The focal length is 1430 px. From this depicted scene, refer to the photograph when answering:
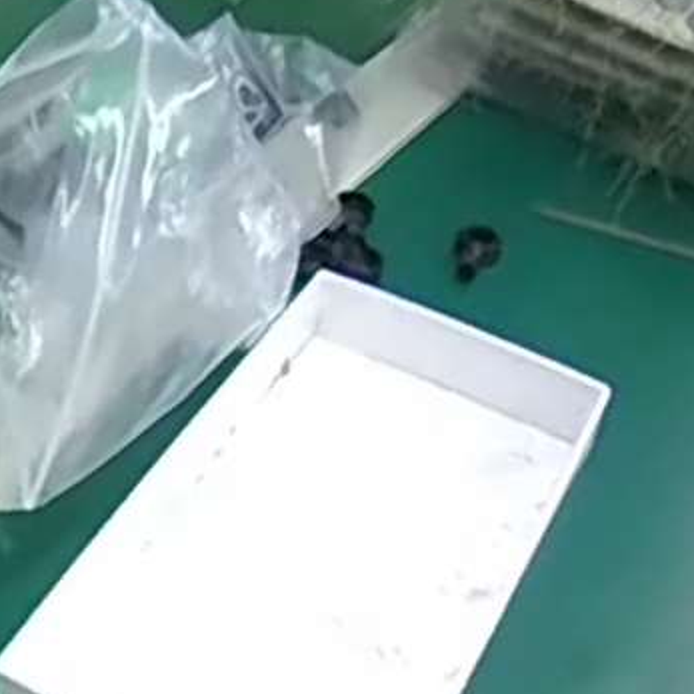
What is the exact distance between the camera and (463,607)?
0.39m

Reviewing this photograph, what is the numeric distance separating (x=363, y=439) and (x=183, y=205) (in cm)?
10.8

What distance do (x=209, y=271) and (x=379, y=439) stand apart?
0.10 meters

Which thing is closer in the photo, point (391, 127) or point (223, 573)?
point (223, 573)

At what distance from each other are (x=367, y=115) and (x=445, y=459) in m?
0.17

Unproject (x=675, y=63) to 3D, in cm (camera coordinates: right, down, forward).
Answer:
(11.9, -10.3, 52.8)

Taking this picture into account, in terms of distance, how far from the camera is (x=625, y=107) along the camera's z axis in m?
0.54

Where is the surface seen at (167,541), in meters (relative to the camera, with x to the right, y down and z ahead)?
(-0.050, 0.053, 0.389)

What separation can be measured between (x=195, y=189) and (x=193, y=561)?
0.10 m

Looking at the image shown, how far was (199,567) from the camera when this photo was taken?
38.5 cm

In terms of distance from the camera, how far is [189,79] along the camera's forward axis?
393mm

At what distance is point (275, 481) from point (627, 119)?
214mm

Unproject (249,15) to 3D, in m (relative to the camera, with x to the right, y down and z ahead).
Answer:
(-0.044, -0.147, 0.631)

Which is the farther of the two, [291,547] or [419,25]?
[419,25]

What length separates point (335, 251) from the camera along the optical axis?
498 mm

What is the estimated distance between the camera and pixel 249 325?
38.3 centimetres

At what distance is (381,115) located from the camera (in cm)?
55.4

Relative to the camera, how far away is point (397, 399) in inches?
17.81

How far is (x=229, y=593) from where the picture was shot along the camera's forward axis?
1.258 feet

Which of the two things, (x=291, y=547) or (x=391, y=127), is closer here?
(x=291, y=547)

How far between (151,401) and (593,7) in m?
0.26
